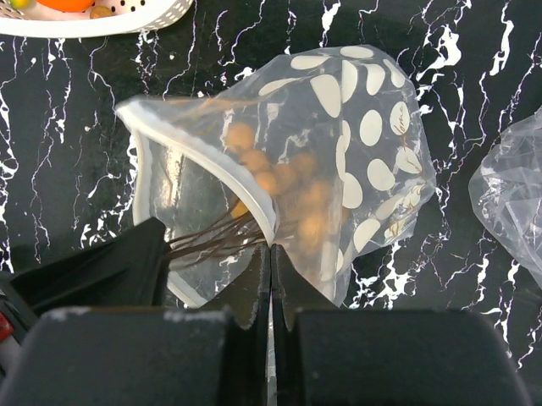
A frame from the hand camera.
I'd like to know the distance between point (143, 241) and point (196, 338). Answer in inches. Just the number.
6.2
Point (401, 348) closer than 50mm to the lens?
yes
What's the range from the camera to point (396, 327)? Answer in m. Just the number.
0.033
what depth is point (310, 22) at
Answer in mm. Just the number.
336
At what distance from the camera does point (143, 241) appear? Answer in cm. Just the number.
18.2
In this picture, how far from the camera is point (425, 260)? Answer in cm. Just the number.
37.8
